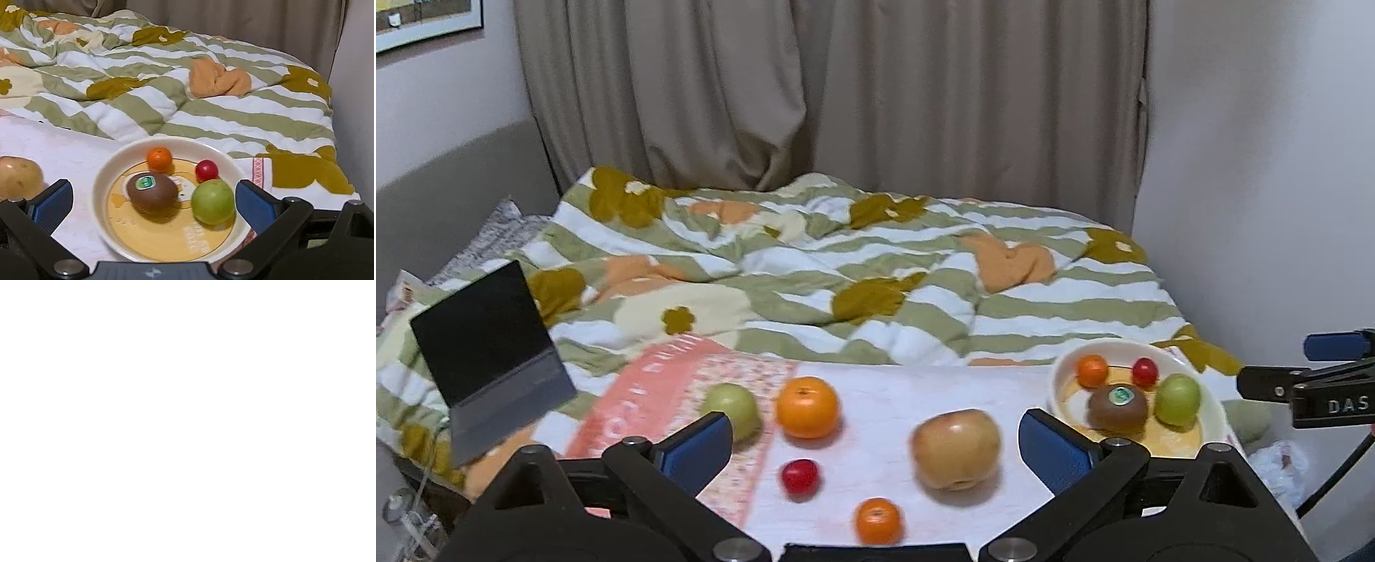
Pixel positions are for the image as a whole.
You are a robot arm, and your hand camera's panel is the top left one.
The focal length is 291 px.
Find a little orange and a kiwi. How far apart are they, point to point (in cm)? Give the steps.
Little orange: pixel (159, 158), depth ~ 38.2 cm
Kiwi: pixel (151, 193), depth ~ 31.9 cm
Difference in the image plane ~ 3.2 cm
Depth difference = 38.2 - 31.9 = 6.3 cm
Distance = sqrt(difference in the image plane**2 + depth difference**2) = sqrt(3.2**2 + 6.3**2) = 7.1 cm
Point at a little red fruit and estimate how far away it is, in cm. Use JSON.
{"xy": [206, 170], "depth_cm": 37.2}
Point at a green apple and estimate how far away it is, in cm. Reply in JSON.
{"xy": [213, 201], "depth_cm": 31.1}
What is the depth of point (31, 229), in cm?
7.3
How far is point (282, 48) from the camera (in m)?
1.38
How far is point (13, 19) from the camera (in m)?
1.13
